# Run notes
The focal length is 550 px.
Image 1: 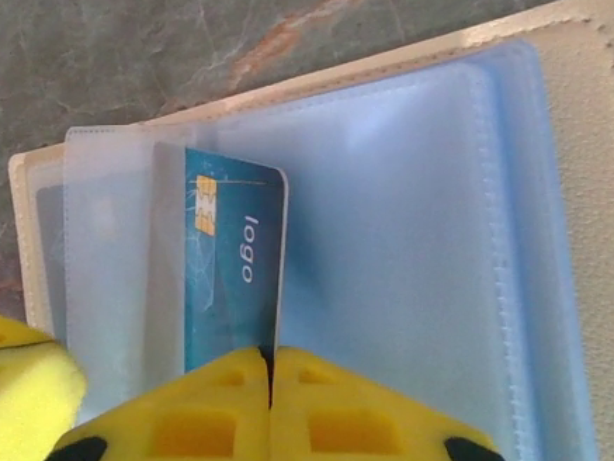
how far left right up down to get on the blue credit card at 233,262 0.8 cm to the left and 1.3 cm up
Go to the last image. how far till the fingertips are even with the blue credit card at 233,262 1.5 cm
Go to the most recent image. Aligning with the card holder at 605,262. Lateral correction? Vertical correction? 4.6 cm to the right and 2.8 cm up
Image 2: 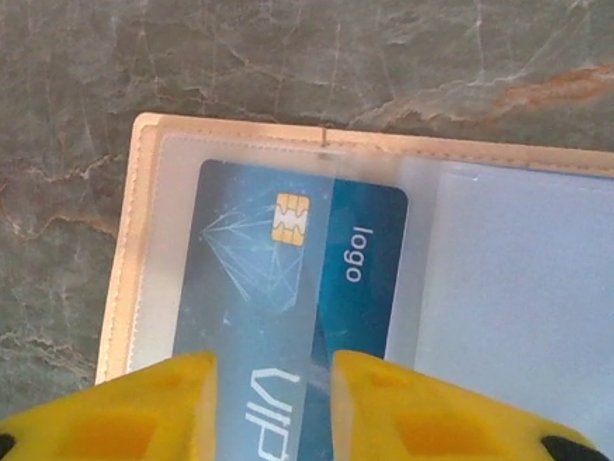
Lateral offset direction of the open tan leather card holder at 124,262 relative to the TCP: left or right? left
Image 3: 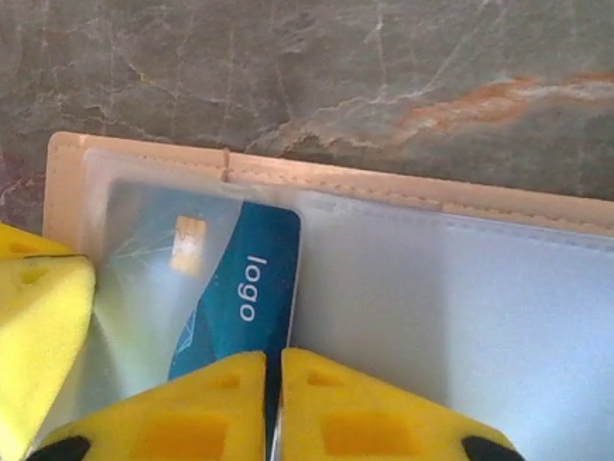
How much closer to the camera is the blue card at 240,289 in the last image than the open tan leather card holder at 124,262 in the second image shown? 6.4 cm
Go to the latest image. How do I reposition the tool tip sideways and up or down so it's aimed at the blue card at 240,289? 0.6 cm to the left and 1.2 cm up
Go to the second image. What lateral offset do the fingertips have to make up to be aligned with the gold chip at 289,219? 0.3 cm to the right
